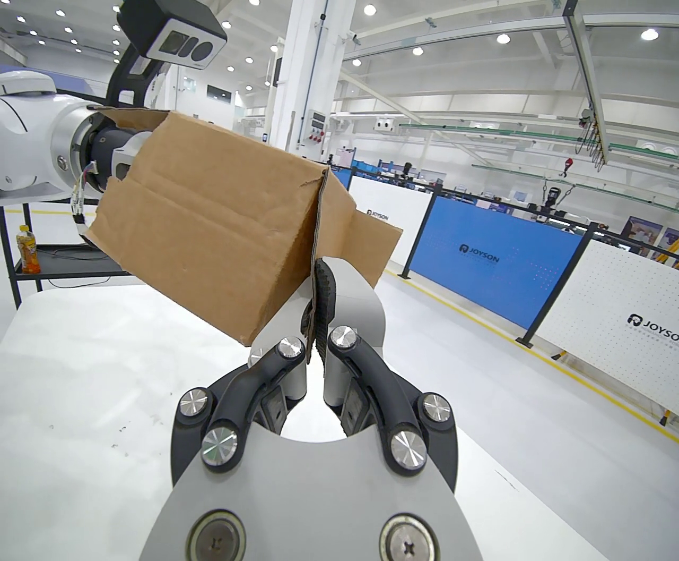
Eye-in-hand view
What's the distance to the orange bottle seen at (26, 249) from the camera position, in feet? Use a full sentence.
The depth of the orange bottle seen at (26, 249) is 3.4 ft.
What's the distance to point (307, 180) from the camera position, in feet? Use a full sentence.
The depth of point (307, 180) is 0.4 ft.
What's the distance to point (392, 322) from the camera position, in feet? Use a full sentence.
The depth of point (392, 322) is 6.8 ft.
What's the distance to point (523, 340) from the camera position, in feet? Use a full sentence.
The depth of point (523, 340) is 7.5 ft.
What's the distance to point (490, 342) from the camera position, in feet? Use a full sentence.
The depth of point (490, 342) is 7.0 ft.
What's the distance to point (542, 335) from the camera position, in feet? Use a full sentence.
The depth of point (542, 335) is 7.3 ft.
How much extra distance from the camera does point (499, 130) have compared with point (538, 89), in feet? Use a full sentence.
The depth gap between point (538, 89) and the farther point (499, 130) is 2.5 ft.
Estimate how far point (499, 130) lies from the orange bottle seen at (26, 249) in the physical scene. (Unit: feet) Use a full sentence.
The distance from the orange bottle seen at (26, 249) to point (499, 130) is 20.3 ft.
